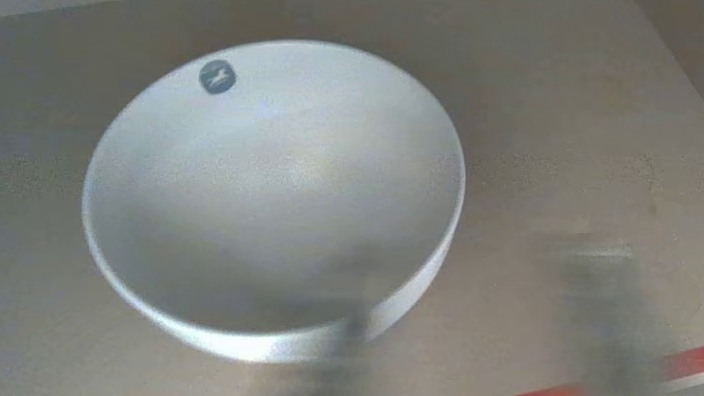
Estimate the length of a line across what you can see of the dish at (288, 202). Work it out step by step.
True size: about 10.8 cm
Opposite edges: (81, 202), (463, 202)
Size in the image = 463 - 81 = 382 px
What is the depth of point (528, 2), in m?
0.33
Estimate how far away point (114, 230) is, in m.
0.17
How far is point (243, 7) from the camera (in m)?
0.32
